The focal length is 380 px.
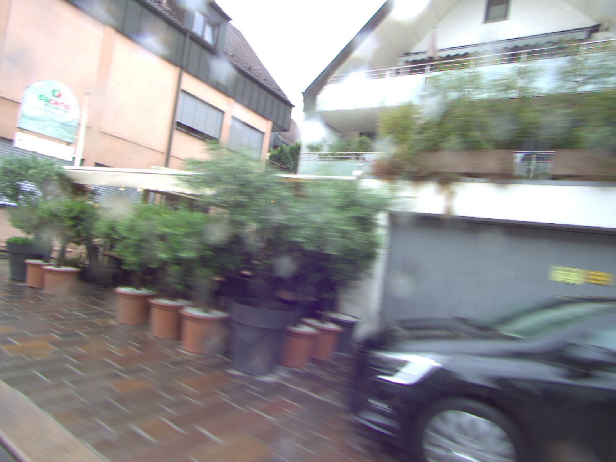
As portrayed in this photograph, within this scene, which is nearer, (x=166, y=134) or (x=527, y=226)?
(x=527, y=226)

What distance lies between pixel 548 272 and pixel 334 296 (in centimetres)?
290

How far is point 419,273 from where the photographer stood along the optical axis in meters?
6.03

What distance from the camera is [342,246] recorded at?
3515 mm

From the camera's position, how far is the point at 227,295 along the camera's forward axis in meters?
6.91

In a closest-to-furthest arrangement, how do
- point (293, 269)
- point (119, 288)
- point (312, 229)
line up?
point (312, 229), point (293, 269), point (119, 288)

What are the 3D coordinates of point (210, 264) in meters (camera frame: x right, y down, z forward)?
(-1.10, 0.36, 4.25)

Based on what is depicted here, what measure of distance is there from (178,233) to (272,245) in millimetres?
1218

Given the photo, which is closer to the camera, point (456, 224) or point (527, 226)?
point (527, 226)

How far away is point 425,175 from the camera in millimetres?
5816

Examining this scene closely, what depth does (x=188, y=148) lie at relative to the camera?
1510cm

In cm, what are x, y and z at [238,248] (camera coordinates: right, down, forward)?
(-79, 20, 429)

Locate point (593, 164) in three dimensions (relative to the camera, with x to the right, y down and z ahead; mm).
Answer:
(3671, -824, 4981)

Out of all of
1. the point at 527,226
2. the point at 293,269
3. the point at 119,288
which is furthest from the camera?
the point at 119,288

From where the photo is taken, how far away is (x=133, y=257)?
4893 mm

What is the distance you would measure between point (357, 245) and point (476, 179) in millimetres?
2424

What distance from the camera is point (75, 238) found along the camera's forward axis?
671cm

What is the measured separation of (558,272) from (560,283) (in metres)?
0.14

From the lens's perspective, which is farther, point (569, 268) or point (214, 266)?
point (569, 268)

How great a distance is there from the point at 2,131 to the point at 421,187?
10828mm

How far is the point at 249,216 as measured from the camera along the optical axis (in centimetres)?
363

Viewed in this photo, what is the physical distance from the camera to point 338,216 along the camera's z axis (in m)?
3.61

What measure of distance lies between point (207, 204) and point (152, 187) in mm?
2489
